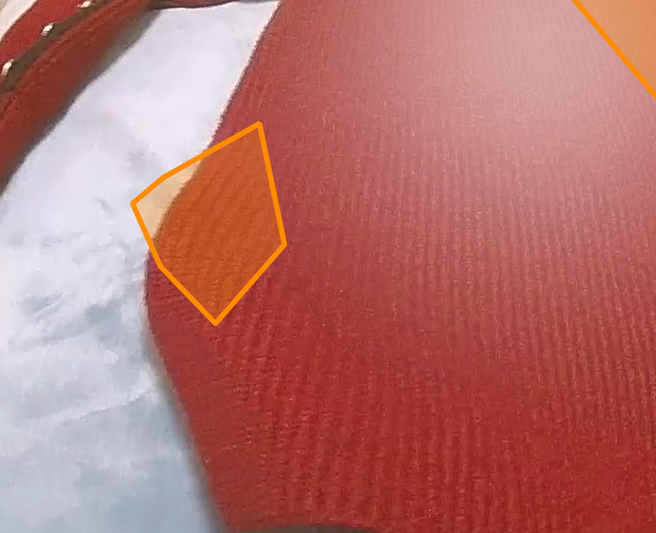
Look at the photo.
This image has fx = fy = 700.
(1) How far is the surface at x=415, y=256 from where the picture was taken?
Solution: About 0.283 m.
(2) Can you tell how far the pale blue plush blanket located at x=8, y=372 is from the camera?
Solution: About 0.265 m.
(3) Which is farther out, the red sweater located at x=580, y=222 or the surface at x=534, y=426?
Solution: The red sweater located at x=580, y=222.
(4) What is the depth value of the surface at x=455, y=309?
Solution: About 0.266 m.
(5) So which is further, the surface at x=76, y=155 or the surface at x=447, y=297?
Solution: The surface at x=76, y=155.
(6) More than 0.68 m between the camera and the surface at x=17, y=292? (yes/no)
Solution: No.
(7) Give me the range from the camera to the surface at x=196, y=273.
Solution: About 0.269 m.
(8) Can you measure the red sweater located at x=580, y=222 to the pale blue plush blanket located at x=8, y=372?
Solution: About 0.258 m.
